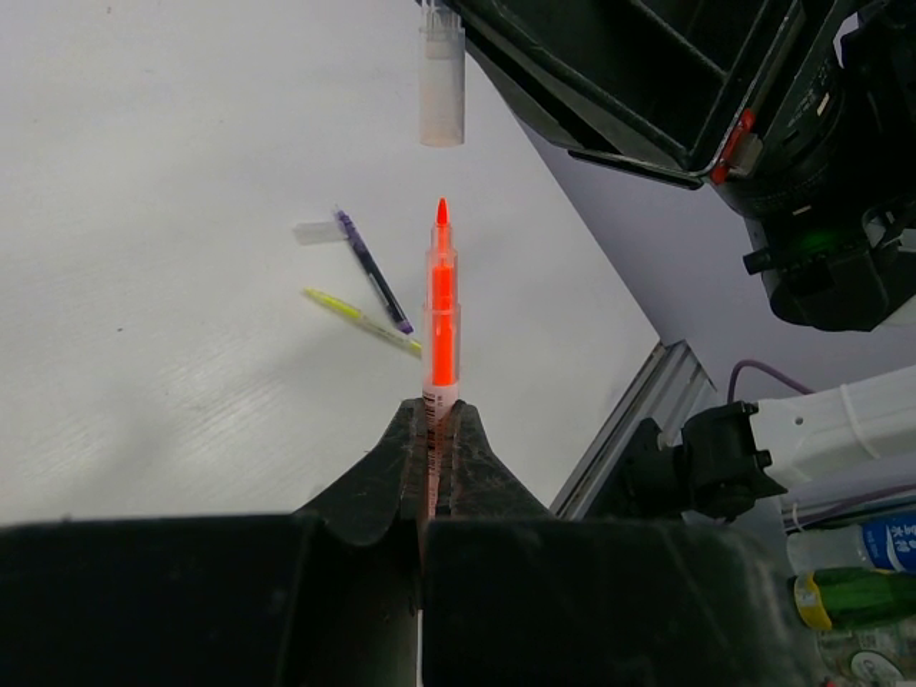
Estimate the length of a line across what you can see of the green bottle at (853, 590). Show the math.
Physical size ≈ 6.7 cm
Edge pixels: (853, 568), (853, 629)
Apparent size = 629 − 568 = 61 px
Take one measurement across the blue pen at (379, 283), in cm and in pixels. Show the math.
Physical size ≈ 11.8 cm
Edge pixels: (337, 210), (408, 334)
Apparent size = √((408 − 337)² + (334 − 210)²) = 143 px
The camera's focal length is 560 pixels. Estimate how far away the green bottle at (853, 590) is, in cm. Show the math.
Distance from the camera = focal length × physical size / apparent size = 560 × 6.7 / 61 = 61.5 cm
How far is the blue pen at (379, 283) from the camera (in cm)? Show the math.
Distance from the camera = focal length × physical size / apparent size = 560 × 11.8 / 143 = 46.2 cm
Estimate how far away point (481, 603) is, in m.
0.031
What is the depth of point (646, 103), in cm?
14.6
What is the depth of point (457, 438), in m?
0.112
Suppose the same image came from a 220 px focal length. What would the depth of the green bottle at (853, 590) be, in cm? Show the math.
Distance from the camera = focal length × physical size / apparent size = 220 × 6.7 / 61 = 24.2 cm
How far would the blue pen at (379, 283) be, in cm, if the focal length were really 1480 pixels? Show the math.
Distance from the camera = focal length × physical size / apparent size = 1480 × 11.8 / 143 = 122.1 cm
